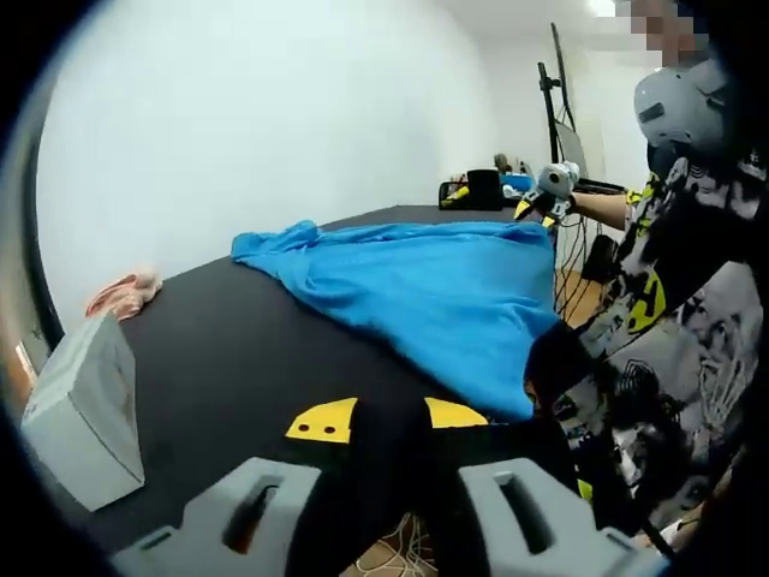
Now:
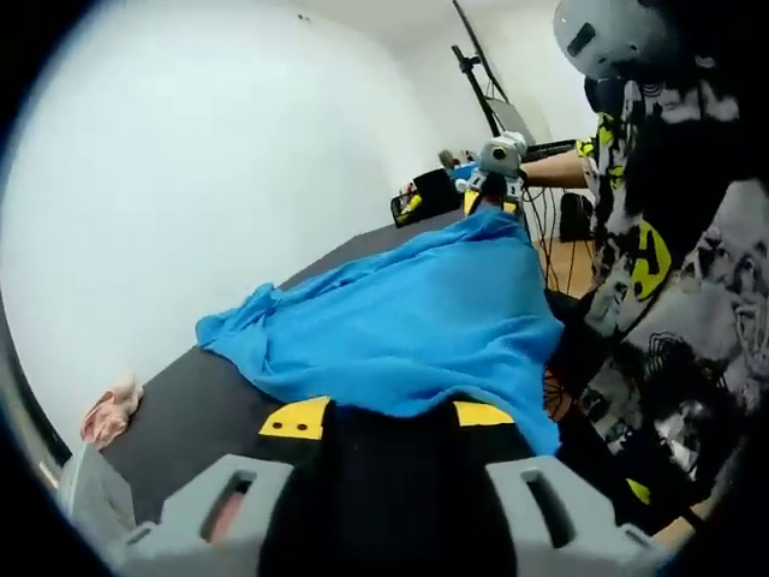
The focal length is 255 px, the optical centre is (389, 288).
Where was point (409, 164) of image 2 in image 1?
[463, 155]
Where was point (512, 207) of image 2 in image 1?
[550, 222]
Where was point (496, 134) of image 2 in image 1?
[555, 157]
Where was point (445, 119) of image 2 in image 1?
[509, 125]
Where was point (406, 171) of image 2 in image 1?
[459, 161]
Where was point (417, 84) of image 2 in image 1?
[493, 84]
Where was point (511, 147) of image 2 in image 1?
[565, 174]
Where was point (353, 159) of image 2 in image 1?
[415, 135]
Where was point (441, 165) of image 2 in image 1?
[495, 166]
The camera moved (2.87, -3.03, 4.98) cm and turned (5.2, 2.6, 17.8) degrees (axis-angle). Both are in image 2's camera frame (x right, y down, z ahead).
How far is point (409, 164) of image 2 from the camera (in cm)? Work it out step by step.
In image 1: (463, 155)
Lens distortion: too large to triangulate
Depth ≈ 159.5 cm
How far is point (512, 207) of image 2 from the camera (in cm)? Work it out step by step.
In image 1: (550, 222)
Lens distortion: too large to triangulate
Depth ≈ 35.4 cm
